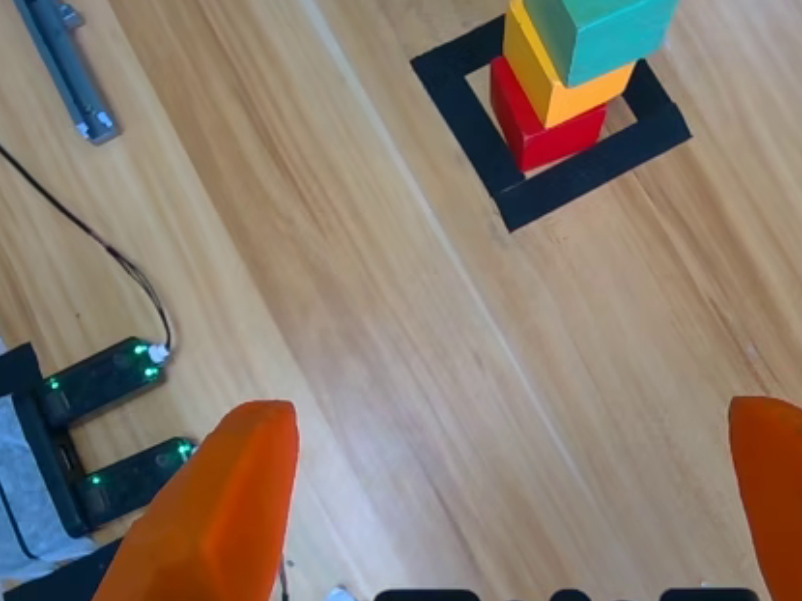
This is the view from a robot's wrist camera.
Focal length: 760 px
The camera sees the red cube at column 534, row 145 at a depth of 344 millimetres.
